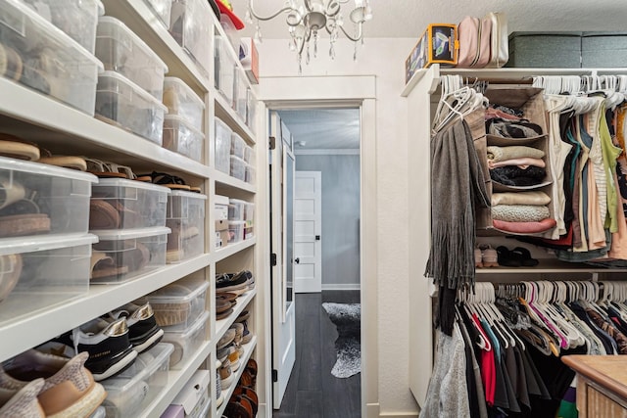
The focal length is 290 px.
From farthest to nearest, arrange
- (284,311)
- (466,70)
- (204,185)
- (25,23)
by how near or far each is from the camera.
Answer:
(284,311) > (466,70) > (204,185) > (25,23)

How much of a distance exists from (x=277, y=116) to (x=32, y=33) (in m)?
1.70

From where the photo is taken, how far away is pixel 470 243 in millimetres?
1310

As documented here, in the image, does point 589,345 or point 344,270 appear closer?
point 589,345

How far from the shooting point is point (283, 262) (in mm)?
2207

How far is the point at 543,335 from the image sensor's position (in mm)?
1455

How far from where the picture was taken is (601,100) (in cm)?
145

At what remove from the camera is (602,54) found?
1.60 m

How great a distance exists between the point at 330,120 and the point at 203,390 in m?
3.12

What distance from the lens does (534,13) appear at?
1684 mm

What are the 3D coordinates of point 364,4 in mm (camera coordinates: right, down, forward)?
(170, -676, 950)

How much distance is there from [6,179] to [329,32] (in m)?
1.01

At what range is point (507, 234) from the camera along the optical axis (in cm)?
162

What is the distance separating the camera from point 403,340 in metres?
1.90

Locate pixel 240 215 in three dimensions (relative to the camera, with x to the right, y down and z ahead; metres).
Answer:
(-0.40, 0.04, 1.56)

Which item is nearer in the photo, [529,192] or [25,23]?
[25,23]

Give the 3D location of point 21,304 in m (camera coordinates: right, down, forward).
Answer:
(-0.45, 0.15, 0.44)

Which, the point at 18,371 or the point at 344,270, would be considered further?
the point at 344,270

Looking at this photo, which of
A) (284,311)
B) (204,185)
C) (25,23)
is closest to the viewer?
(25,23)

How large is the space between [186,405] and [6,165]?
816 mm

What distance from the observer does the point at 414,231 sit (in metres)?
1.74

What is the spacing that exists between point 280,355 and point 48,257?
188 cm

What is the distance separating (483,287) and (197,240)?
5.01 ft
